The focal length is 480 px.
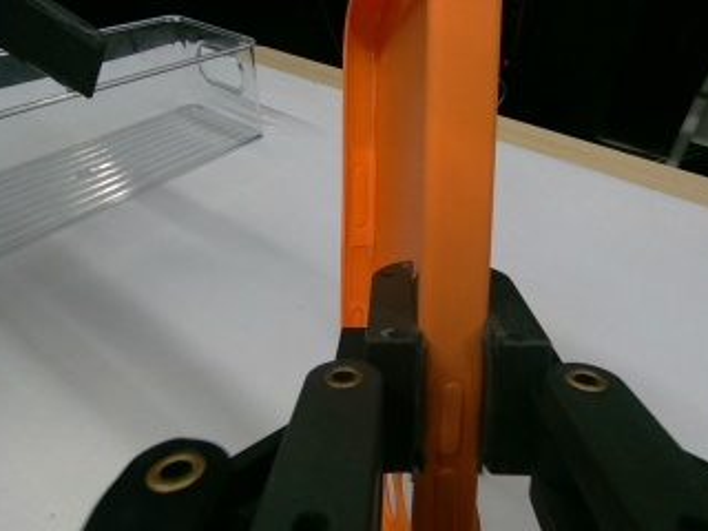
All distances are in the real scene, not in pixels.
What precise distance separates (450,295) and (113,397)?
7.43 inches

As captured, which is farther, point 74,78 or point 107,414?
point 107,414

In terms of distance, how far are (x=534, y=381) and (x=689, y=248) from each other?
280 mm

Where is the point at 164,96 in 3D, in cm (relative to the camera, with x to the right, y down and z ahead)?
(-13.4, -12.1, 35.1)

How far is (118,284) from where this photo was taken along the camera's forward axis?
262mm

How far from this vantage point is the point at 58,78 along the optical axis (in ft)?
0.595

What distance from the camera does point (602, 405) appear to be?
0.192 feet

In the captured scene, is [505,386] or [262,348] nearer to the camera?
[505,386]

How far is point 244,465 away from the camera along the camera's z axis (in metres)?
0.061

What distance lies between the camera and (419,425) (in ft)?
0.238

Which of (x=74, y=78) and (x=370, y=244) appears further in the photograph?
(x=74, y=78)

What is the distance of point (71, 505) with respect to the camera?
176 mm

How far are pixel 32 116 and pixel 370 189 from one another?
0.266m

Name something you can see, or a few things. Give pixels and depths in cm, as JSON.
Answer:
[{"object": "tray", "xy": [87, 144], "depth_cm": 34.2}, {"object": "case", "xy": [430, 144], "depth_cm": 6.5}]

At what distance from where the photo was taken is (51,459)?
0.189 m

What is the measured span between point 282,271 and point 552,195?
195 millimetres

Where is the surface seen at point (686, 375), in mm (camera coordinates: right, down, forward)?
(154, 51, 210)

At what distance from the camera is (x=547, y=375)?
6.6 cm
